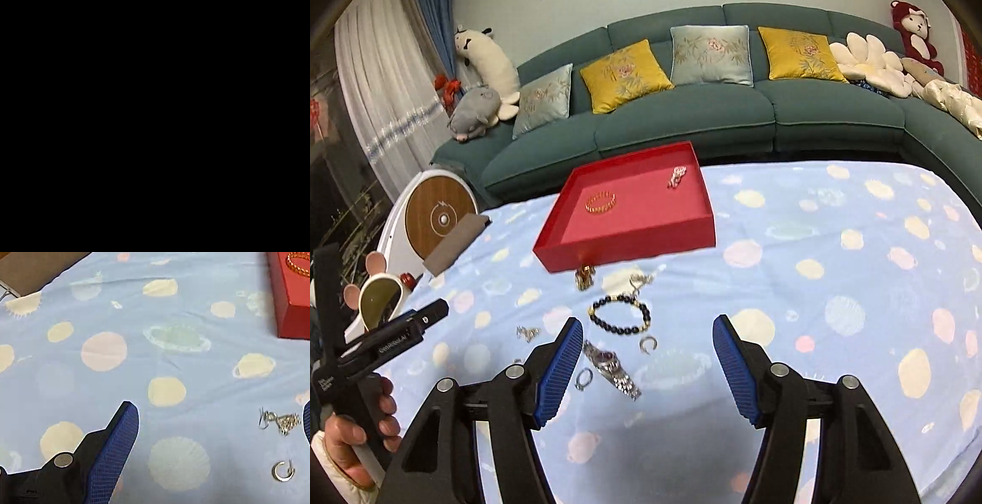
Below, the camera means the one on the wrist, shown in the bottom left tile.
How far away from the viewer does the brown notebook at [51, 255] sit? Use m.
0.390 m

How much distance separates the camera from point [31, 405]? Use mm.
255 mm

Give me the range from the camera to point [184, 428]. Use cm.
22.5 cm

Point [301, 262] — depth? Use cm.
33.4 cm

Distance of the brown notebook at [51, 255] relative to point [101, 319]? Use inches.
7.3 in

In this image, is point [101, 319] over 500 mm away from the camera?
no

